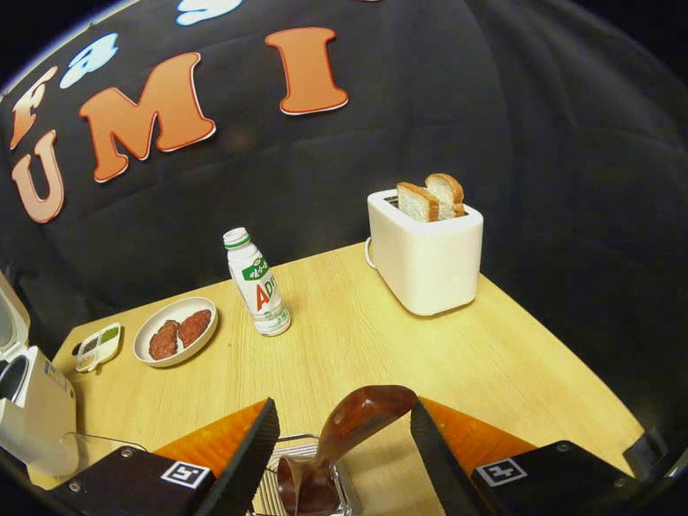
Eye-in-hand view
i need the depth for the toaster at pixel [425, 252]
Give it in inches. No need to be exact. Just the number.
14
Please estimate how far point [132, 370] lies from the toaster at pixel [425, 252]. Give it in inches. No need to be exact. Just the number.
23
Checking: how far is point [297, 120] from my camera right now in inches? No need to be exact. Just the number.
23
From this vantage point, how far off is point [132, 370] in inches? No need to be exact. Just the number.
16
If you stretched a string from point [464, 403] straight to point [519, 413], how long would it be in inches? No need to be exact. Just the number.
3
Let me know whether point [519, 413] is farther from the camera than 5 inches.
yes
Distance between point [249, 389] and point [335, 296] please
Give it in inches. No need to be exact. Just the number.
10
Is point [249, 389] farther from the camera than point [464, 403], or is it the other way around?
point [249, 389]
